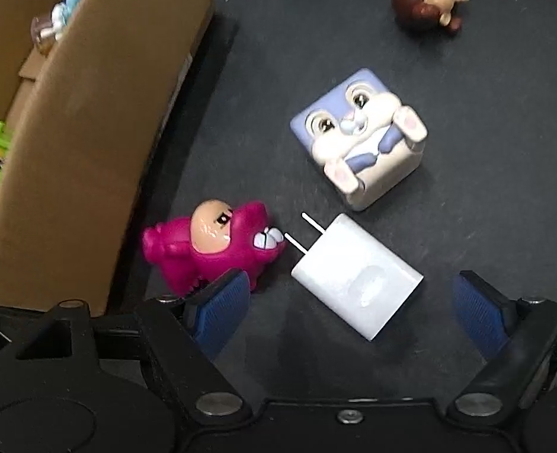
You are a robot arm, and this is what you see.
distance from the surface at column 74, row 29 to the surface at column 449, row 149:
17.1 cm
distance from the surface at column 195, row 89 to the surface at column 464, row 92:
14.3 cm
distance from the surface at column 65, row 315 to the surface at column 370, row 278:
12.2 cm
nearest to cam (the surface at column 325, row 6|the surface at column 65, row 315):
the surface at column 65, row 315
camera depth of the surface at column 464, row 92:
19.7 cm
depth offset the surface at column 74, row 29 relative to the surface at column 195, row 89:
-9.2 cm
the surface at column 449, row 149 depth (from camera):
19.5 cm
